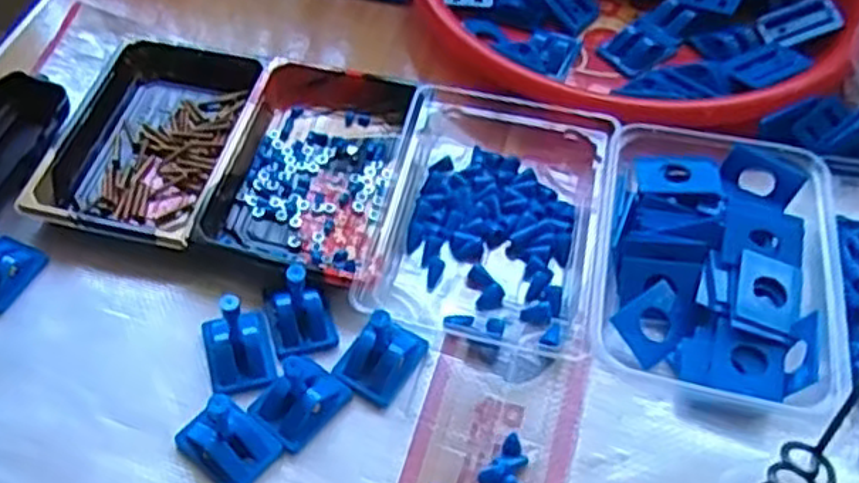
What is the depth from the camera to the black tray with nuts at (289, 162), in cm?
50.6
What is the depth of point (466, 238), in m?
0.456
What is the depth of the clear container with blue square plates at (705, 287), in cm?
43.5
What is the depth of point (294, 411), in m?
0.398
